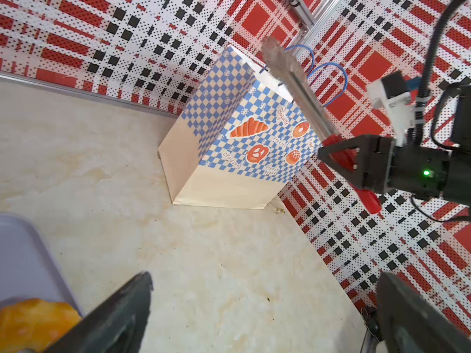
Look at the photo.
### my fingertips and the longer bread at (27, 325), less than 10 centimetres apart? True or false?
false

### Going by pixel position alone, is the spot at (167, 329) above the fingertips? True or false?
false

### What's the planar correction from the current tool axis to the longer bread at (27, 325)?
21.2 centimetres to the left, 14.0 centimetres down

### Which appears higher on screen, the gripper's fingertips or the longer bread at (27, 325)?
the gripper's fingertips

